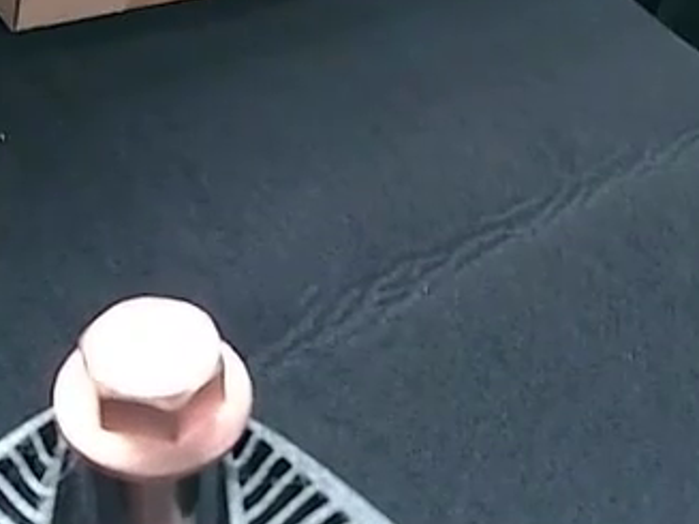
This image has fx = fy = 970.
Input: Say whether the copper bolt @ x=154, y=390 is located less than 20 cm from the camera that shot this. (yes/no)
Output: yes
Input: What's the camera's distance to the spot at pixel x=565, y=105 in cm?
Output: 54.9
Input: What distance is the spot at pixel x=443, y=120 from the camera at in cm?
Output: 50.0
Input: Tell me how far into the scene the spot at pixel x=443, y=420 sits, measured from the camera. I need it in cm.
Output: 37.4
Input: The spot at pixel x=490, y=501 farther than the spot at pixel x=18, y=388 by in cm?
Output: 5.6
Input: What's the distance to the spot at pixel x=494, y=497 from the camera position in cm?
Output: 36.0
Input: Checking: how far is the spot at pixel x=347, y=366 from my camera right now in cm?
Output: 37.2
